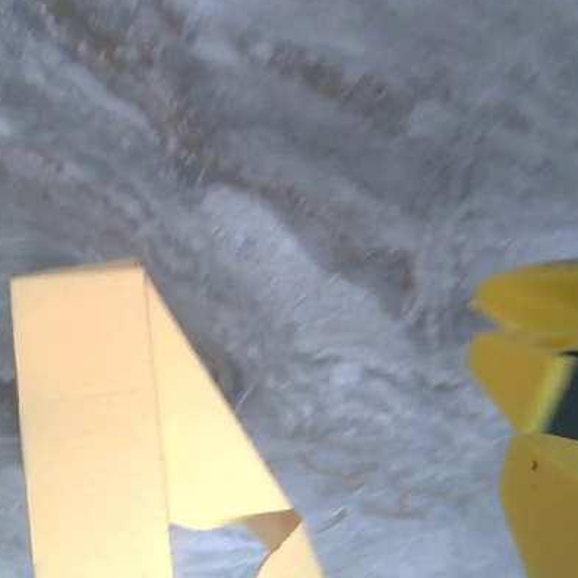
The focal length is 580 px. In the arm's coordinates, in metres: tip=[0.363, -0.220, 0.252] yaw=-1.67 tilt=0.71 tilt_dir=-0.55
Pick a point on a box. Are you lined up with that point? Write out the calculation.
Box: at (91, 428)
Where the gripper would land if lowered straight down: (116, 415)
Gap right in the image: about -0.007 m
Gap up in the image: about -0.004 m
Image right, in the arm's axes = (cos(yaw), sin(yaw)) = (cos(-1.67), sin(-1.67)) = (-0.099, -0.995)
Image up, in the arm's axes = (-sin(yaw), cos(yaw)) = (0.995, -0.099)
Move = gap right * image right + gap up * image up = -0.007 * (-0.099, -0.995) + (-0.004) * (0.995, -0.099) = (-0.003, 0.007) m
Goal = tip + move = (0.363, -0.220) + (-0.003, 0.007) = (0.360, -0.213) m
Distance to move = sqrt((-0.003)^2 + 0.007^2) = 0.008 m
Lined up (within 0.02 m)? 0.008 < 0.02, so yes
